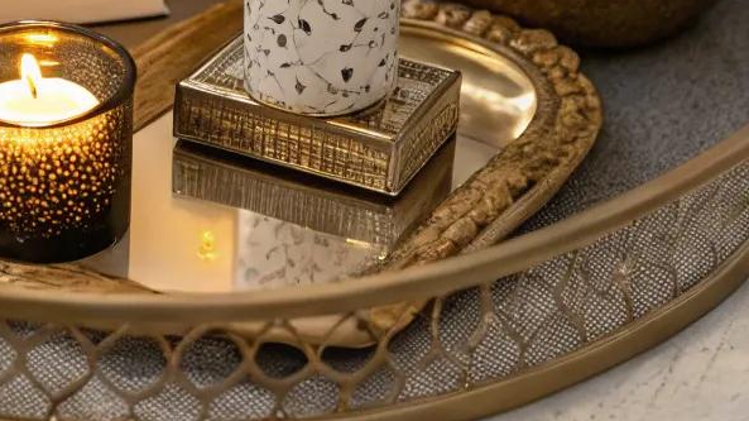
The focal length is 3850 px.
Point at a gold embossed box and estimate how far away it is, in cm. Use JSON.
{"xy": [317, 139], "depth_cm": 112.9}
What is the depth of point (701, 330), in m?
1.09
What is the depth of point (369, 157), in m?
1.12
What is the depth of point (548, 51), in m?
1.20
